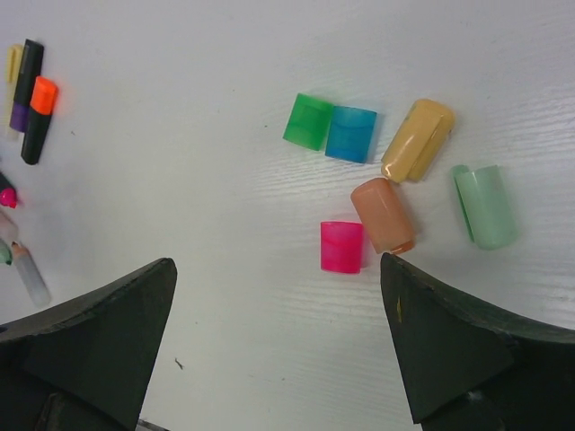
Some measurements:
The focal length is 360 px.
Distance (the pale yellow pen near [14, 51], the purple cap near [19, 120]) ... 7.7 cm
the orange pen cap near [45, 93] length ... 3.6 cm
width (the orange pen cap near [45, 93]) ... 2.3 cm
